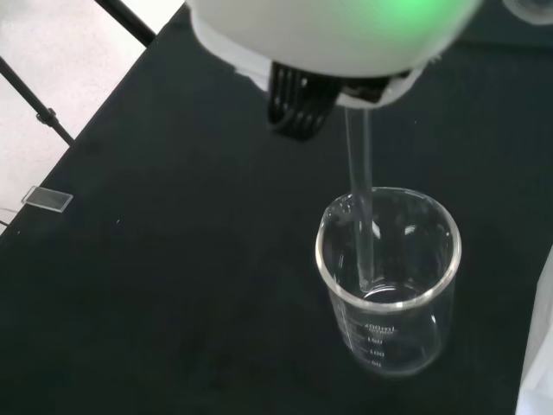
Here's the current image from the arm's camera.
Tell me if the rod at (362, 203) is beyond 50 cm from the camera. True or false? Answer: False
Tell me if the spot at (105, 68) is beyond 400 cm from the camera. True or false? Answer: False
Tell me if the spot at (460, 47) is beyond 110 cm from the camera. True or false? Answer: False
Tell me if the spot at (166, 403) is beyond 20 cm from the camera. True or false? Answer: True
